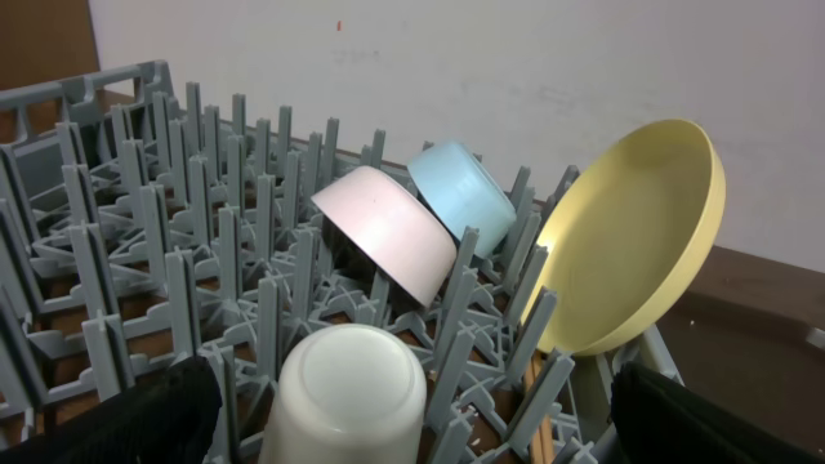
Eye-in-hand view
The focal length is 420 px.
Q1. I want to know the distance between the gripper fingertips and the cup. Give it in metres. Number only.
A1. 0.069

